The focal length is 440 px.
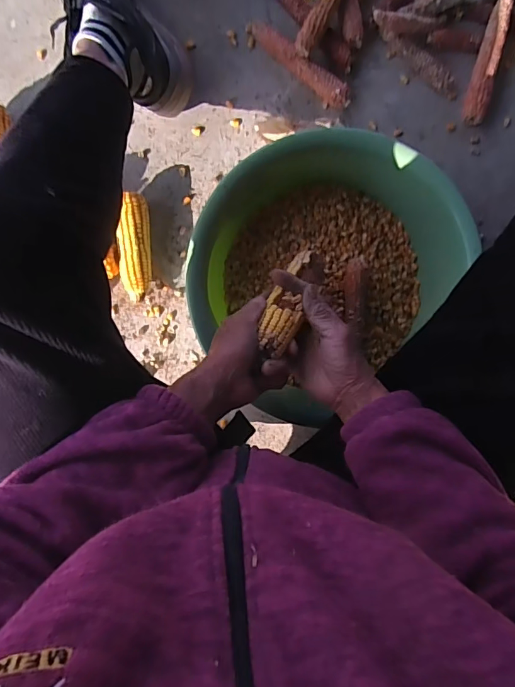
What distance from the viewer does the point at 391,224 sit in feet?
2.000

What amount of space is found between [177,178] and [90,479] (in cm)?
47.3

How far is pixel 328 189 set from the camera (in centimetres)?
60.0

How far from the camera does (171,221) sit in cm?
64.6

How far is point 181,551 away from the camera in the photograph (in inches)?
8.52

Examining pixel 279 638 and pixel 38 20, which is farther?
pixel 38 20

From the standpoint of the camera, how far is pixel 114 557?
0.200m

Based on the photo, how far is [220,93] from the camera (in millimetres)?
635

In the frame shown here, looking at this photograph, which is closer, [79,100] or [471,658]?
[471,658]

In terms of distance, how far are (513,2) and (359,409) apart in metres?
0.585

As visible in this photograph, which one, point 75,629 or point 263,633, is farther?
point 263,633

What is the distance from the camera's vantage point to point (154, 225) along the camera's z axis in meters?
0.646

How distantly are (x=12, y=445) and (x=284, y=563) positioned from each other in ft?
0.771

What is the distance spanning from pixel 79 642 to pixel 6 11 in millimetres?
813

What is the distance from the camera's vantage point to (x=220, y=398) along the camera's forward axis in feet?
1.298

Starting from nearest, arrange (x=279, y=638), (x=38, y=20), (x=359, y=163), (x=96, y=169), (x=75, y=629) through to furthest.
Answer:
(x=75, y=629) → (x=279, y=638) → (x=96, y=169) → (x=359, y=163) → (x=38, y=20)

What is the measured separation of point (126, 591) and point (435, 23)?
29.73 inches

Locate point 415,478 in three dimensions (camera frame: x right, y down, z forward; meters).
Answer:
(0.128, 0.109, 0.358)

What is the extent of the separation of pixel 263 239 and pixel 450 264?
24.3 centimetres

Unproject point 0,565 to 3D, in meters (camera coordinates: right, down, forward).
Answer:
(-0.144, 0.125, 0.247)

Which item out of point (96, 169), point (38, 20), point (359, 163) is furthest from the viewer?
point (38, 20)

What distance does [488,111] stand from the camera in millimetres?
627

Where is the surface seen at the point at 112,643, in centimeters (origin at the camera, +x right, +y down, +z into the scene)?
(-5.3, 11.0, 16.1)
